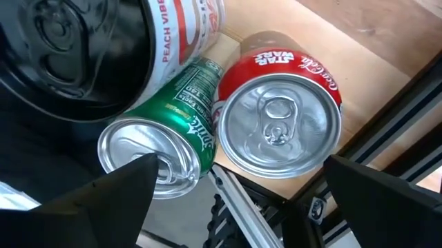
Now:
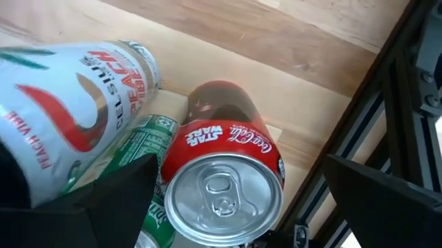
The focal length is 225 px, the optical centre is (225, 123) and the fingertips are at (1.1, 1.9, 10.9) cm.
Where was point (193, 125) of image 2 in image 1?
[261, 49]
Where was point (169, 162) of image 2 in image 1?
[232, 78]
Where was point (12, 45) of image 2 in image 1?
out of view
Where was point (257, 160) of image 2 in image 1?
[324, 92]
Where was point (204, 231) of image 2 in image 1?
[246, 157]
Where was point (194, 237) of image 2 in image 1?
[236, 161]
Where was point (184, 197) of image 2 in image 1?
[239, 115]
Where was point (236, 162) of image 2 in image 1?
[301, 91]
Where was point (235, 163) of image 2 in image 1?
[300, 91]
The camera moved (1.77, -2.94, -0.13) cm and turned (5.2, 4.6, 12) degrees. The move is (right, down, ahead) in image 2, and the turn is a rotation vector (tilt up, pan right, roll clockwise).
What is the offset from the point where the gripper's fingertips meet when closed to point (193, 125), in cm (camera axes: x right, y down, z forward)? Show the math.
Match in image 1: (261, 49)
Lens distortion: small
With the camera's turn undone = (261, 49) rotated by (-5.2, -4.6, -12) degrees = (229, 68)
Parallax in y = 68 - 125 = -57 px
Pixels from centre = 68 - 123 = -55 px
Depth = (focal length · move down - pixels from centre · move ahead) / parallax = (225 · (-2.94) - (-55) · (-0.13)) / (-57) = (-661.5 - 7.15) / (-57) = -668.65 / (-57) = 11.7 cm
Right of the camera = (x - centre x) · depth / focal length = (193 - 225) · 11.7 / 225 = -1.7 cm
Down from the camera = (y - centre y) · depth / focal length = (125 - 123) · 11.7 / 225 = 0.1 cm
From the fingertips = (right, down, depth) - fingertips = (-1.7, 0.1, 11.7) - (1.1, 1.9, 10.9) = (-2.8, -1.8, 0.8) cm
Between the fingers? maybe
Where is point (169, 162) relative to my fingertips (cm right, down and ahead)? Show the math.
Match in image 1: (232, 78)
Lens distortion: small
With the camera's turn undone = (232, 78) rotated by (-5.2, -4.6, -12) degrees = (207, 100)
Parallax in y = 100 - 162 = -62 px
Pixels from centre = 100 - 123 = -23 px
Depth = (focal length · move down - pixels from centre · move ahead) / parallax = (225 · (-2.94) - (-23) · (-0.13)) / (-62) = (-661.5 - 2.99) / (-62) = -664.49 / (-62) = 10.7 cm
Right of the camera = (x - centre x) · depth / focal length = (169 - 225) · 10.7 / 225 = -2.7 cm
Down from the camera = (y - centre y) · depth / focal length = (162 - 123) · 10.7 / 225 = 1.9 cm
From the fingertips = (right, down, depth) - fingertips = (-2.7, 1.9, 10.7) - (1.1, 1.9, 10.9) = (-3.8, 0.0, -0.2) cm
Between the fingers? maybe
